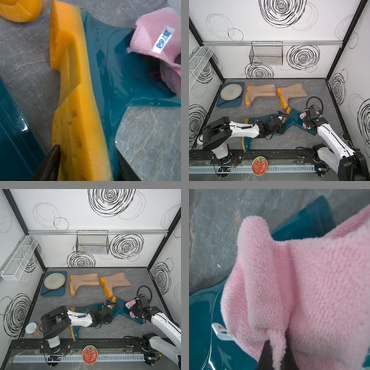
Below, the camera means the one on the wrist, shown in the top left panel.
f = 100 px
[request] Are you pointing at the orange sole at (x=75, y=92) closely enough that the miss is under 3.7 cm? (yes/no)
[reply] no
